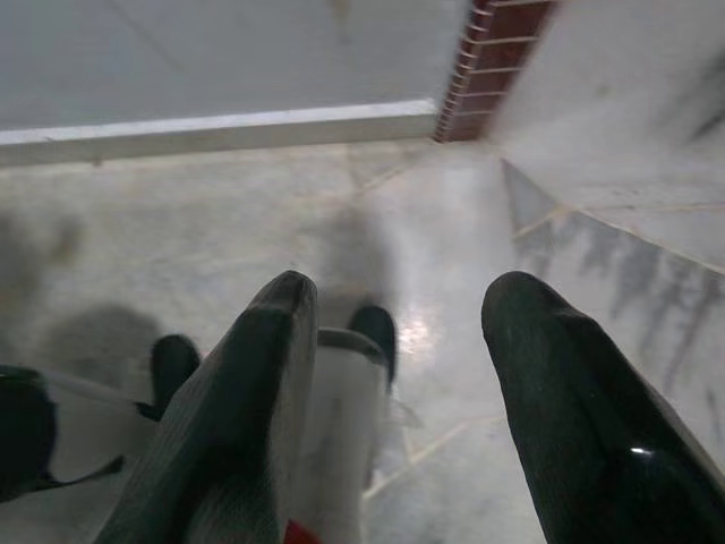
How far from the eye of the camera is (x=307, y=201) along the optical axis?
669 mm

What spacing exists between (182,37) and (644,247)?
63.2 cm

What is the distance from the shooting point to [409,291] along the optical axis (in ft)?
2.146

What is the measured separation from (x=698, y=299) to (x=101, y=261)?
858 mm

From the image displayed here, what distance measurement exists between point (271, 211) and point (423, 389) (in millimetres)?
334

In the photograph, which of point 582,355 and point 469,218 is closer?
point 582,355

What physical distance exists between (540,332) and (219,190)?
2.152 ft

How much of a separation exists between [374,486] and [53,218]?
0.612 m

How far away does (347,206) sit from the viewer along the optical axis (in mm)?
666

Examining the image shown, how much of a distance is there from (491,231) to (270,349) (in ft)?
2.041

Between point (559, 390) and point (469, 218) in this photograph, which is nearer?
point (559, 390)

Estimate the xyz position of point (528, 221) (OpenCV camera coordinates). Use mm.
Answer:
(236, -63, 653)

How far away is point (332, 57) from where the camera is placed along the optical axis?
463 millimetres

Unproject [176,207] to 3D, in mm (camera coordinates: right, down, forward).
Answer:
(-274, -85, 676)

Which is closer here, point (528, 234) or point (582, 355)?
point (582, 355)

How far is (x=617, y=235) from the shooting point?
64.8cm

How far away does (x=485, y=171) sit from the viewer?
658mm

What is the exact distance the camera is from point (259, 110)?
576mm

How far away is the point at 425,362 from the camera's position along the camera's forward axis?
0.645 meters

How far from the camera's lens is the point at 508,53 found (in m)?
0.421

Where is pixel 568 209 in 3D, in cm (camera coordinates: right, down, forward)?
(29.2, -8.0, 65.2)
